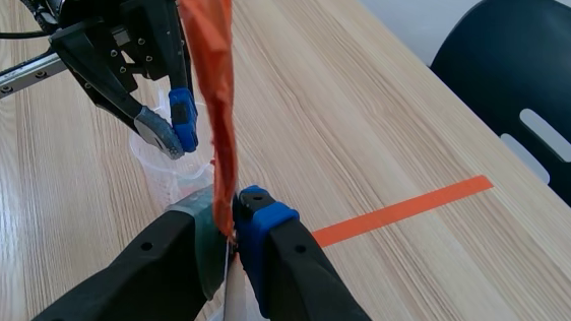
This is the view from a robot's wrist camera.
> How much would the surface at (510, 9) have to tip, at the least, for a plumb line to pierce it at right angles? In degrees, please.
53 degrees
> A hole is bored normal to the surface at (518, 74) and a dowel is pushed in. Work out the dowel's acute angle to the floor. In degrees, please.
15 degrees
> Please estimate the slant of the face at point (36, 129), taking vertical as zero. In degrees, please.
90 degrees
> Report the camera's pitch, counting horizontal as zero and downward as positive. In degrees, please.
49 degrees
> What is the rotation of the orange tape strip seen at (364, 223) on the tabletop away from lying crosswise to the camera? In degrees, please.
23 degrees
